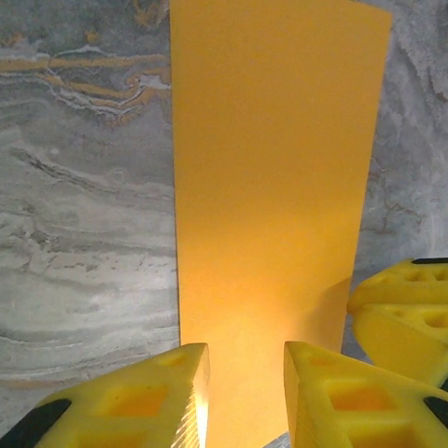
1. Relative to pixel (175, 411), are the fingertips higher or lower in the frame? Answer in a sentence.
In the frame, the fingertips appear higher than pixel (175, 411).
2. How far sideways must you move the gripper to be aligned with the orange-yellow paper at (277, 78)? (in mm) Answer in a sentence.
The TCP must translate sideways to align with the orange-yellow paper at (277, 78), by 11 mm to the right.
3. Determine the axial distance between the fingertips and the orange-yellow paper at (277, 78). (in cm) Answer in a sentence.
The along-axis distance from the fingertips to the orange-yellow paper at (277, 78) works out to 7.0 cm.
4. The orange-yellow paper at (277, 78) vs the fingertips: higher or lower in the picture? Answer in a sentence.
In the picture, the orange-yellow paper at (277, 78) appears higher than the fingertips.
